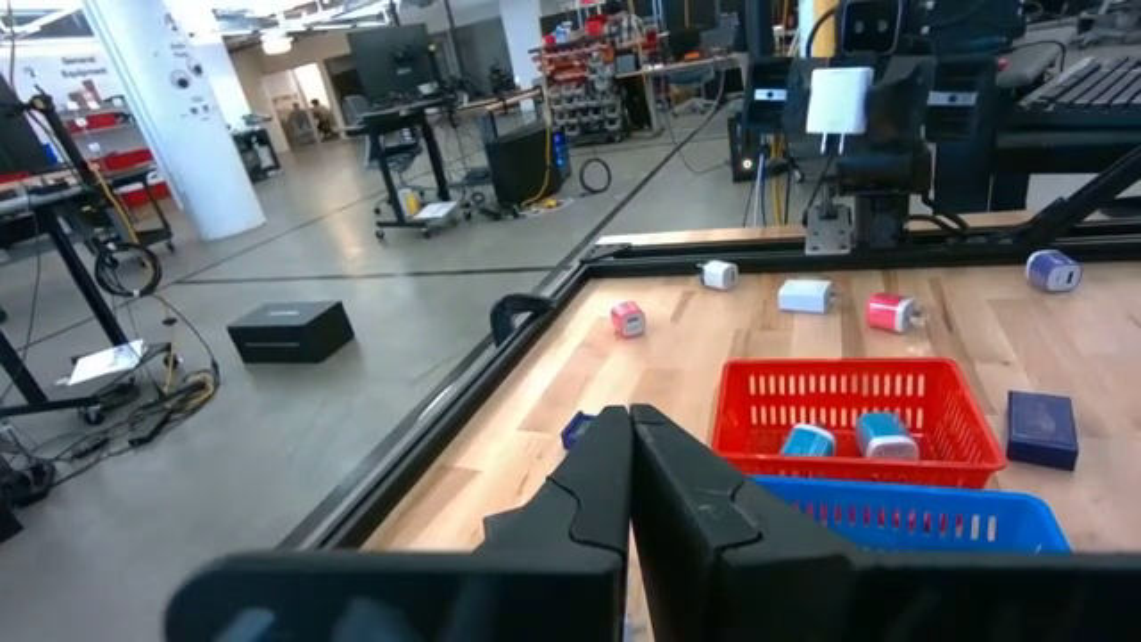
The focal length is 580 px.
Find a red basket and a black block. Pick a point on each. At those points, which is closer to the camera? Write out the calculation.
Red basket: at (794, 391), depth ≈ 42.7 cm
Black block: at (291, 332), depth ≈ 272.6 cm
Comparison: 42.7 < 272.6
Closer to the camera: red basket
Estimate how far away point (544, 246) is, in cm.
357.5
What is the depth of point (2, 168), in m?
2.52
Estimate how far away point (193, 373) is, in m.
2.80
